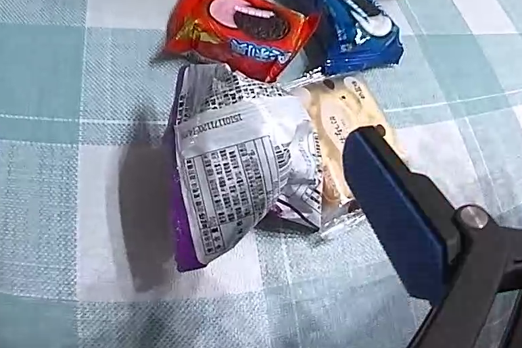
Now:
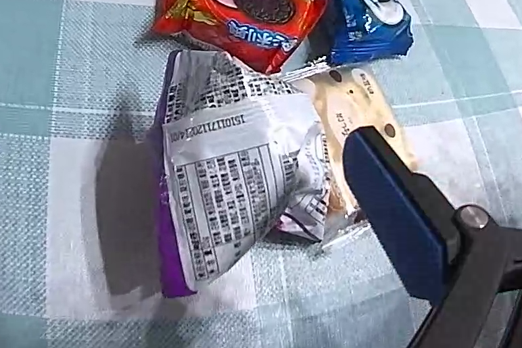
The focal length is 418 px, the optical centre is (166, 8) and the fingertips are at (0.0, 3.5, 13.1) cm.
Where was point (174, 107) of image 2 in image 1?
[184, 111]
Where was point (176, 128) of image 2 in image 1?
[185, 128]
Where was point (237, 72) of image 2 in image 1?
[234, 79]
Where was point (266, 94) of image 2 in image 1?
[260, 97]
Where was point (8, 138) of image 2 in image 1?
[41, 147]
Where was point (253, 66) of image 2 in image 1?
[254, 77]
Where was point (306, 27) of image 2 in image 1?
[300, 42]
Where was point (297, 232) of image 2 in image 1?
[295, 219]
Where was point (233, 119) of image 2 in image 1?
[232, 118]
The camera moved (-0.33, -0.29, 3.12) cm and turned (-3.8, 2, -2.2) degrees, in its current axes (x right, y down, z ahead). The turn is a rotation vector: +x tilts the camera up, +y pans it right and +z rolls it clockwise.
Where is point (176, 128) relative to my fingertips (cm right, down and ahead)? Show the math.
In image 1: (185, 128)
Lens distortion: small
With the camera's turn undone = (185, 128) rotated by (3.8, -2, 2.2) degrees = (166, 99)
Disparity in y = 99 - 128 = -29 px
Pixels from centre = 99 - 8 = 91 px
Depth = (focal length * move down - pixels from centre * move ahead) / disparity = (418 * (-0.29) - 91 * 3.12) / (-29) = (-121.22 - 283.92) / (-29) = -405.14 / (-29) = 14.0 cm
Right of the camera = (x - centre x) * depth / focal length = (176 - 166) * 14.0 / 418 = 0.3 cm
Down from the camera = (y - centre y) * depth / focal length = (128 - 8) * 14.0 / 418 = 4.0 cm
From the fingertips = (right, down, depth) - fingertips = (0.3, 4.0, 14.0) - (0.0, 3.5, 13.1) = (0.3, 0.5, 0.9) cm
If I closed now, would that point be between the fingertips? maybe
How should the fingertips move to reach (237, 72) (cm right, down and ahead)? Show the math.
In image 1: (234, 79)
Lens distortion: small
With the camera's turn undone = (234, 79) rotated by (3.8, -2, 2.2) degrees = (216, 53)
Disparity in x = 216 - 237 = -21 px
Pixels from centre = 216 - 166 = 50 px
Depth = (focal length * move right - pixels from centre * move ahead) / disparity = (418 * (-0.33) - 50 * 3.12) / (-21) = (-137.94 - 156) / (-21) = -293.94 / (-21) = 14.0 cm
Right of the camera = (x - centre x) * depth / focal length = (237 - 166) * 14.0 / 418 = 2.4 cm
Down from the camera = (y - centre y) * depth / focal length = (72 - 8) * 14.0 / 418 = 2.1 cm
From the fingertips = (right, down, depth) - fingertips = (2.4, 2.1, 14.0) - (0.0, 3.5, 13.1) = (2.4, -1.4, 0.9) cm
If I closed now, would that point be between the fingertips? maybe
